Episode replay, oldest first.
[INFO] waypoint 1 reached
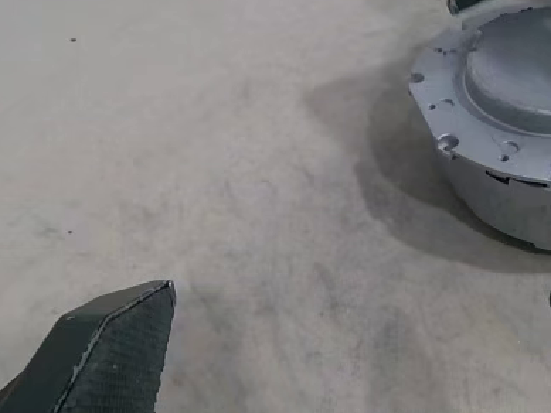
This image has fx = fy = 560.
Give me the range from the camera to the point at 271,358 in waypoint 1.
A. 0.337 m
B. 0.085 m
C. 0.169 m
C.
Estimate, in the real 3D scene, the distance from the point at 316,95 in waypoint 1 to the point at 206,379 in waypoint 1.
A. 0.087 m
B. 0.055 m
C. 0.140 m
C.
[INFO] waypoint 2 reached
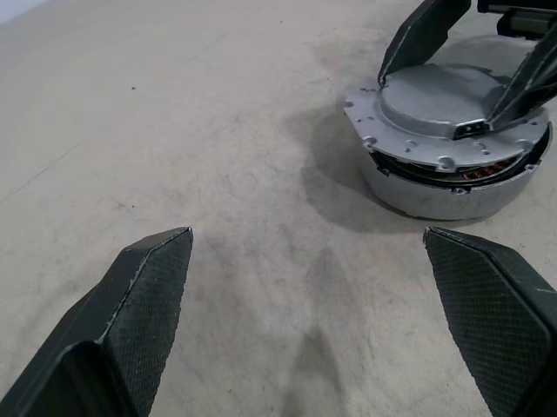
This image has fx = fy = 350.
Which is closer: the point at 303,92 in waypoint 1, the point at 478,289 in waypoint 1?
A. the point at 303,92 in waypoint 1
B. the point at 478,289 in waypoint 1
B.
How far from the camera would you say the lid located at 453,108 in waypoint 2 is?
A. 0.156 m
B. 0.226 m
A.
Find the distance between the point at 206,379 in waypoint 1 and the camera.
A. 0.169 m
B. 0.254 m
A.
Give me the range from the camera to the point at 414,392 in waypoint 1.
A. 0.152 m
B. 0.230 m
A.
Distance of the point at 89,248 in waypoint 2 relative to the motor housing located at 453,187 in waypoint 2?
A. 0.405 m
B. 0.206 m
B.
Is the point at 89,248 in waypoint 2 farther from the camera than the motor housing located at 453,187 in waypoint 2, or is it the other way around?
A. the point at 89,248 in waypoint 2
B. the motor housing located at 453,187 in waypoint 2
A.
